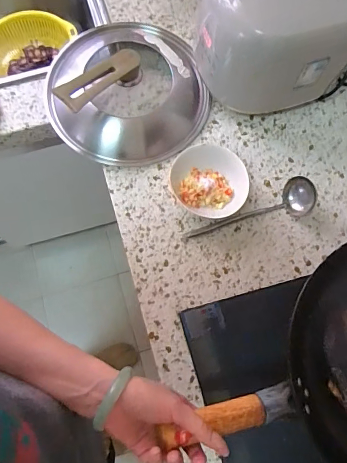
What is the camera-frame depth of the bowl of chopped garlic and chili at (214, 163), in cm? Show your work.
Edge pixels: (168, 181), (249, 181)
Physical span across the line of sight ≈ 14.3 cm
Span in pixels = 249 − 168 = 81 px
Focal length ≈ 370 px
Distance from the camera = focal length × physical span ÷ span in pixels = 370 × 14.3 ÷ 81 = 65.3 cm
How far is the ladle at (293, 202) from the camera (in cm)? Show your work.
Edge pixels: (185, 239), (306, 177)
Physical span across the line of sight ≈ 23.6 cm
Span in pixels = √((306 − 185)² + (239 − 177)²) = 136 px
Distance from the camera = focal length × physical span ÷ span in pixels = 370 × 23.6 ÷ 136 = 64.2 cm
